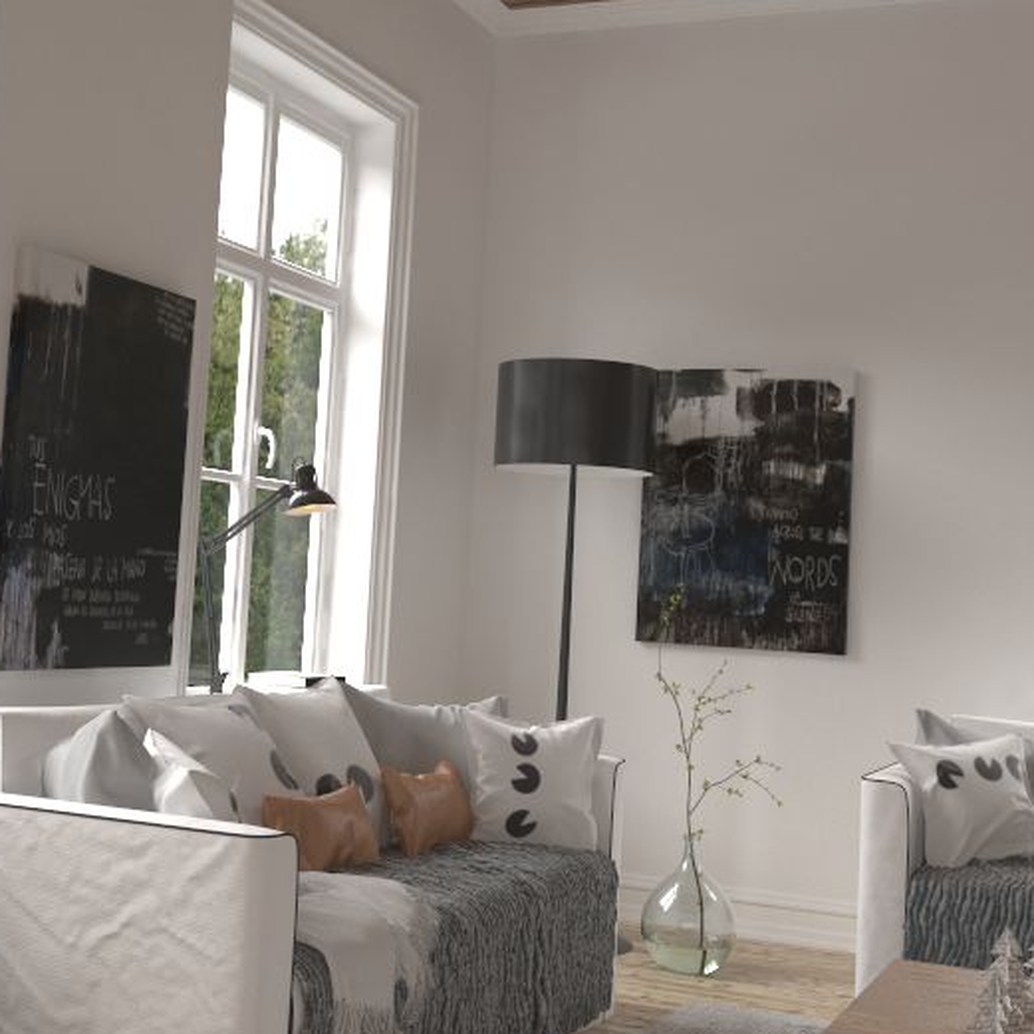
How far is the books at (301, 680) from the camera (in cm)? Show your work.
Endpoints: (244, 680), (345, 680)
True span: about 28.9 cm
Span in pixels = 345 - 244 = 101 px
Focal length: about 1760 px
Distance from the camera = focal length * true span / span in pixels = 1760 * 28.9 / 101 = 503.6 cm
